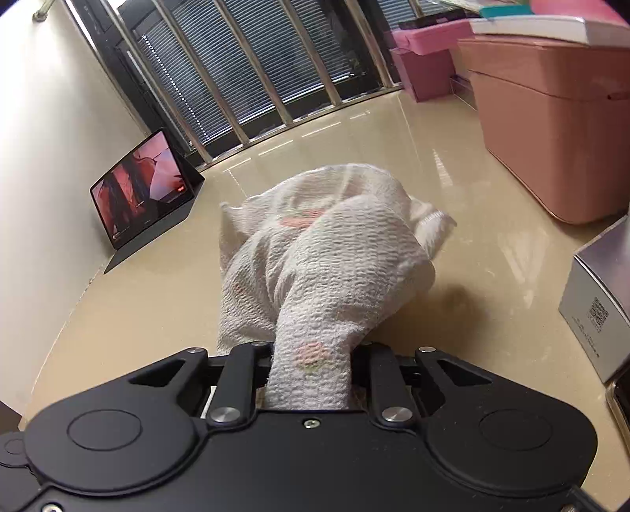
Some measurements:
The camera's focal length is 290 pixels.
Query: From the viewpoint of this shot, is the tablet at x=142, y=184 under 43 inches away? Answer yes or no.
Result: yes
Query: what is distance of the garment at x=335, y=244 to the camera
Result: 3.7 inches.
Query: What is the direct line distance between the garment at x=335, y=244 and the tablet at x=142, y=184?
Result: Roughly 27.2 inches.
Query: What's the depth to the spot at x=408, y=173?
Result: It's about 12.3 inches away.
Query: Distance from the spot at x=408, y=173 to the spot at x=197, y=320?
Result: Roughly 11.3 inches.
